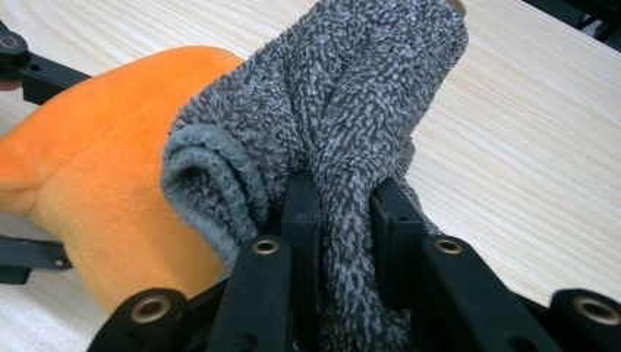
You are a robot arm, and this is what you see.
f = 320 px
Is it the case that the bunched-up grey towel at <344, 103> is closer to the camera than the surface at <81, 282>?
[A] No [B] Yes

B

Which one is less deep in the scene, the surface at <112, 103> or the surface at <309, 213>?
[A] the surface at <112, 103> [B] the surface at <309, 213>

B

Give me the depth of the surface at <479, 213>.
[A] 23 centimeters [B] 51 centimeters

A

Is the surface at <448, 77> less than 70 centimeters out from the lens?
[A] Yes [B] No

A

